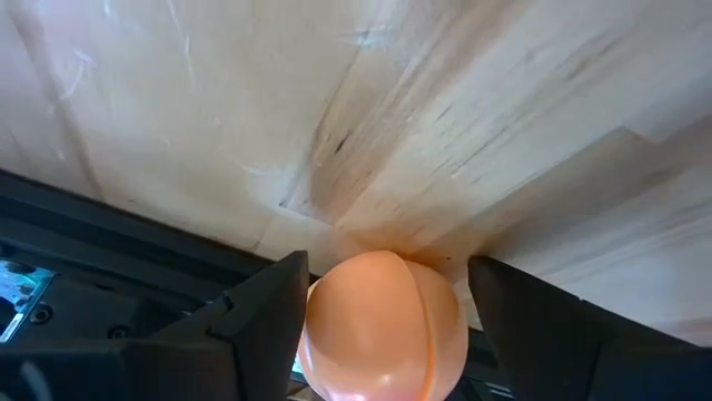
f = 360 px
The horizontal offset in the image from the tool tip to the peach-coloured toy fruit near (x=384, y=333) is 0.3 cm left.
